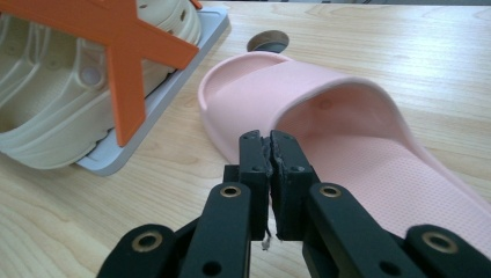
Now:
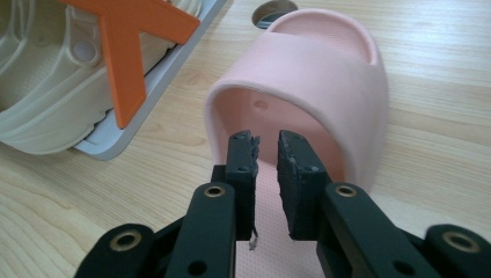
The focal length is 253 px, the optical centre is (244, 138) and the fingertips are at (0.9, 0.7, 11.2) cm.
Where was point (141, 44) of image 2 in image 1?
[143, 70]
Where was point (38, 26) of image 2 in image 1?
[51, 51]
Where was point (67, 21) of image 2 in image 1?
[78, 49]
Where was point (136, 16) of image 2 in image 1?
[139, 46]
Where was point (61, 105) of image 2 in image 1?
[68, 124]
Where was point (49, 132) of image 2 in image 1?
[54, 148]
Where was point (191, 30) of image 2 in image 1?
[190, 57]
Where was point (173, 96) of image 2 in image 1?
[170, 117]
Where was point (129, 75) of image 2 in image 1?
[130, 97]
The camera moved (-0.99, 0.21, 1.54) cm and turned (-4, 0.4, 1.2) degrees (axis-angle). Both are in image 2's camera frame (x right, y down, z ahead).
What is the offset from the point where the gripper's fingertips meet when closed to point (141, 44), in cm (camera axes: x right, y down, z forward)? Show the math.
In image 1: (143, 70)
Lens distortion: small
With the camera's turn undone = (143, 70) rotated by (4, -0.4, -1.2) degrees = (137, 53)
Shift in y = 53 - 44 = 9 px, too small to triangulate
Depth by eye: about 23.0 cm
Right of the camera = (x - centre x) * depth / focal length = (141 - 244) * 23.0 / 253 = -9.4 cm
Down from the camera = (y - centre y) * depth / focal length = (44 - 138) * 23.0 / 253 = -8.5 cm
Offset = (right, down, depth) - fingertips = (-9.4, -8.5, 23.0) - (0.9, 0.7, 11.2) = (-10.3, -9.2, 11.8) cm
If I closed now, would that point be between the fingertips? no
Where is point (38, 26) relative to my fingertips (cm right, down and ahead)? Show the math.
In image 1: (51, 51)
Lens distortion: small
With the camera's turn undone = (51, 51) rotated by (4, -0.4, -1.2) degrees = (41, 34)
Shift in y = 34 - 26 = 8 px, too small to triangulate
Depth by eye: about 23.2 cm
Right of the camera: about -19.1 cm
Down from the camera: about -10.5 cm
Offset = (right, down, depth) - fingertips = (-19.1, -10.5, 23.2) - (0.9, 0.7, 11.2) = (-20.0, -11.2, 12.0) cm
If I closed now, would that point be between the fingertips? no
